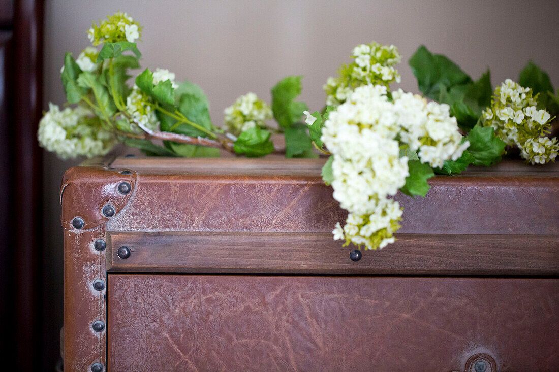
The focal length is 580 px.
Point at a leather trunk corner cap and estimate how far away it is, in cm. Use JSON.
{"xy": [94, 195], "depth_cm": 47.8}
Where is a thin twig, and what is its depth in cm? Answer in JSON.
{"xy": [186, 139], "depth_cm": 60.7}
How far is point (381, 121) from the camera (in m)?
0.41
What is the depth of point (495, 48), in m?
0.76
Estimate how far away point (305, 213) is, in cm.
48.5
